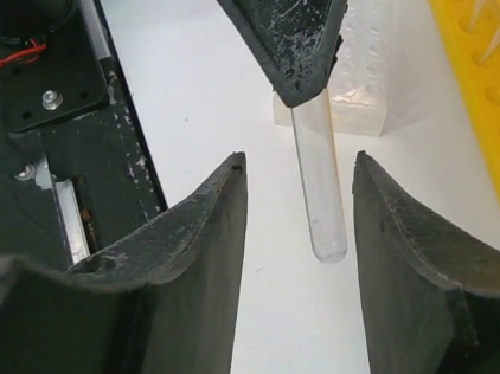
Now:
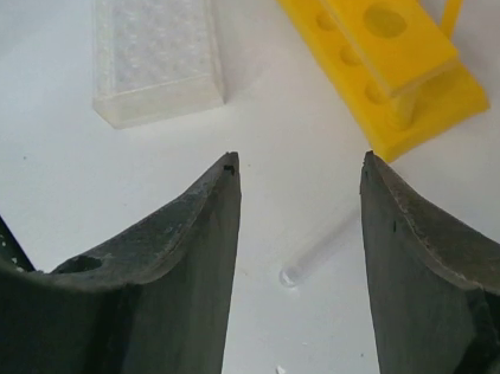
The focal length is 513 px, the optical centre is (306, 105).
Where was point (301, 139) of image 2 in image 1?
[441, 193]
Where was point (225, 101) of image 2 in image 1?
[381, 133]
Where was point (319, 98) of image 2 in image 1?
[466, 162]
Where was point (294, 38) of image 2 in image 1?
[456, 98]
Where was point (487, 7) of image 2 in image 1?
out of view
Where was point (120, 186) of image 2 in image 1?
[266, 176]
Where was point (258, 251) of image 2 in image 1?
hidden
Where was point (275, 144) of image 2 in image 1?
[416, 190]
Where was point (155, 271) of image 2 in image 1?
on the gripper
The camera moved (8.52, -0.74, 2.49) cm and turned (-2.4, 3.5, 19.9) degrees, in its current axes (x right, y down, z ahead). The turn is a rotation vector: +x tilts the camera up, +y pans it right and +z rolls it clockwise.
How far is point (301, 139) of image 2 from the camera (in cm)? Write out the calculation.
In image 1: (441, 193)
Lens distortion: small
With the camera's turn undone = (441, 193) rotated by (2.4, -3.5, -19.9) degrees = (426, 126)
Disparity in x = 426 - 301 = 125 px
Pixels from centre = 426 - 306 = 120 px
Depth = (focal length * move right - pixels from centre * move ahead) / disparity = (513 * 8.52 - 120 * 2.49) / 125 = (4370.76 - 298.8) / 125 = 4071.96 / 125 = 32.6 cm
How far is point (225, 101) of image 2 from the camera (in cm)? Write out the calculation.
In image 1: (381, 133)
Lens distortion: small
With the camera's turn undone = (381, 133) rotated by (2.4, -3.5, -19.9) degrees = (351, 90)
Disparity in x = 351 - 225 = 126 px
Pixels from centre = 351 - 306 = 45 px
Depth = (focal length * move right - pixels from centre * move ahead) / disparity = (513 * 8.52 - 45 * 2.49) / 126 = (4370.76 - 112.05) / 126 = 4258.71 / 126 = 33.8 cm
